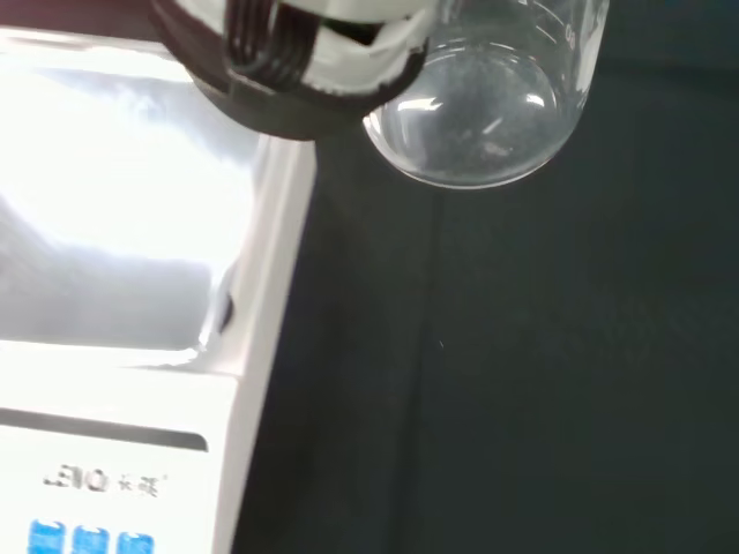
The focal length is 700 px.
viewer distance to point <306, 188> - 35.2 cm.
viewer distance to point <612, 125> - 38.5 cm.
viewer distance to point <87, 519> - 25.3 cm.
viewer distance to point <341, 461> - 31.0 cm.
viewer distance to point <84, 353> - 25.1 cm.
